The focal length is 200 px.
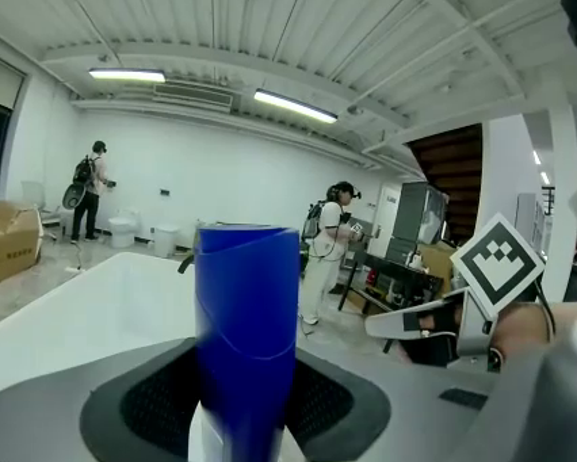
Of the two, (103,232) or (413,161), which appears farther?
(413,161)

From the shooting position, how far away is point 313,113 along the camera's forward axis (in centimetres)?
261.4

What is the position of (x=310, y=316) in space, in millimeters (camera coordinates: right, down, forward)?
(264, 911, 2136)

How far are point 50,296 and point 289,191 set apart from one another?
3.872 meters

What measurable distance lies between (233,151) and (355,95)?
226.4 cm

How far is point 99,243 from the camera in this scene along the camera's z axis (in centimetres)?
239.1

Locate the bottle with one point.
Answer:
[245, 339]

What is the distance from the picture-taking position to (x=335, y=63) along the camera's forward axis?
2.070 meters

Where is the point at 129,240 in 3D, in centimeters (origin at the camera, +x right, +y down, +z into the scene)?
(-265.7, 14.1, 276.8)

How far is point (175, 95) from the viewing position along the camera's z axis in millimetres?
2576

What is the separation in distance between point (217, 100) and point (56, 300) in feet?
10.919

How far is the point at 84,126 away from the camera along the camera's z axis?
2570mm

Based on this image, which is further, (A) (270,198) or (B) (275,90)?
(A) (270,198)

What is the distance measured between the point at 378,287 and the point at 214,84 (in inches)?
152.79

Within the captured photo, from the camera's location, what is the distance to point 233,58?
6.429ft

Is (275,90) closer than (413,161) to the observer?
Yes

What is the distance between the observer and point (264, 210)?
12.875 ft

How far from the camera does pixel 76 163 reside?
2.582 m
